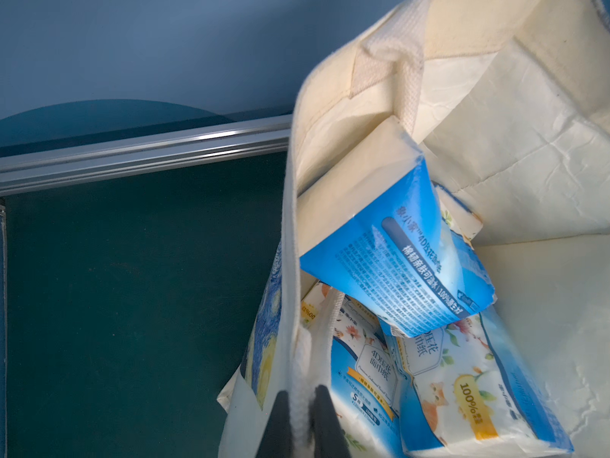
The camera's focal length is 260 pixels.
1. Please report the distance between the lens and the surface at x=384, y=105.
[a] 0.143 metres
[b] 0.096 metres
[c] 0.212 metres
a
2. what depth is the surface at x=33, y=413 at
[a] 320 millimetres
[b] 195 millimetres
a
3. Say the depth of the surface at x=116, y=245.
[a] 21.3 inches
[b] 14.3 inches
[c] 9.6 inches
b
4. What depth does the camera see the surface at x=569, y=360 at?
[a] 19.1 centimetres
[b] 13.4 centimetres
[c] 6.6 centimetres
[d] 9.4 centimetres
a
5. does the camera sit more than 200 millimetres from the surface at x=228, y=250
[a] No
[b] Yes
b
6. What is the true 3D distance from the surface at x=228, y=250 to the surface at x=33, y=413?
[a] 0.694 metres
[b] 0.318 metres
b
